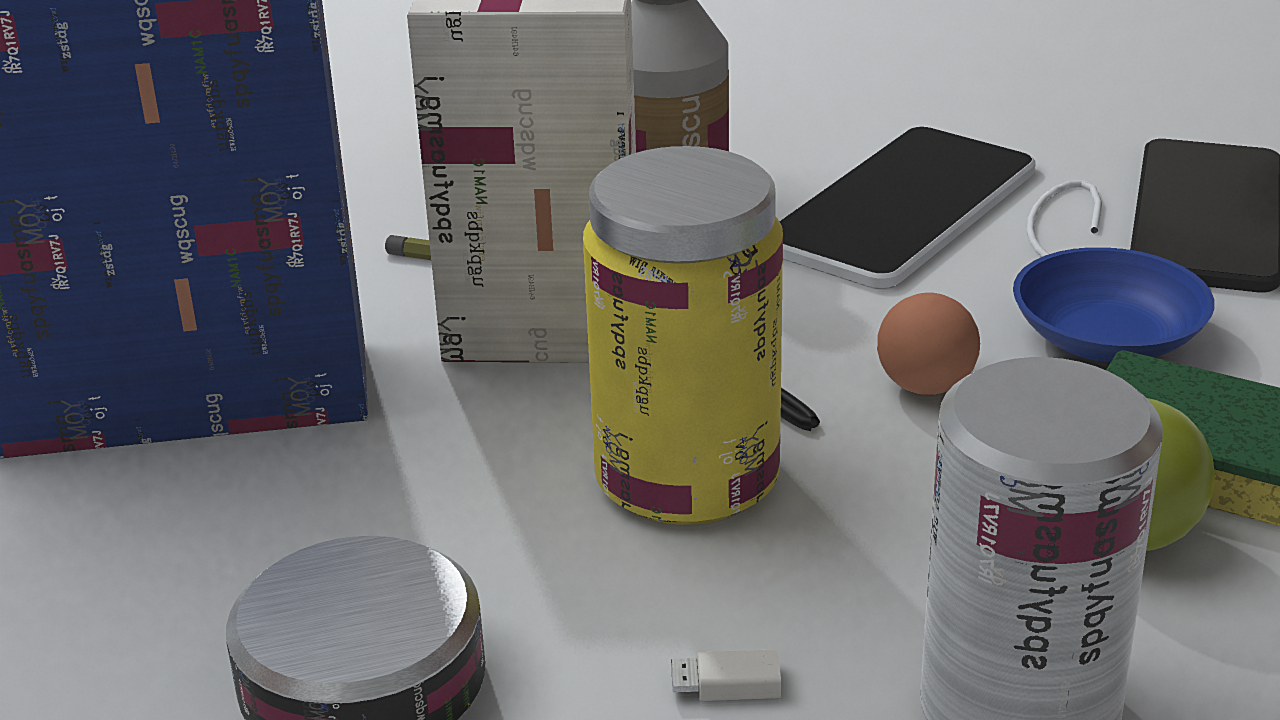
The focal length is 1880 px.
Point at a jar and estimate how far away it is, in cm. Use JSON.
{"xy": [684, 332], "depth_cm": 67.0}
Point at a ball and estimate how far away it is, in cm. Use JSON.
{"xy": [928, 343], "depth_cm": 76.8}
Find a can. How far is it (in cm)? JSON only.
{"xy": [1037, 542], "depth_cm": 55.2}
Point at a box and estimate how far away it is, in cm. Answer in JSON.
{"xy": [517, 164], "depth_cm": 77.4}
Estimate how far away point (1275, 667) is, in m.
0.646
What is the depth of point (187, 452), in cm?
77.4
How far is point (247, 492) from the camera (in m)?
0.749
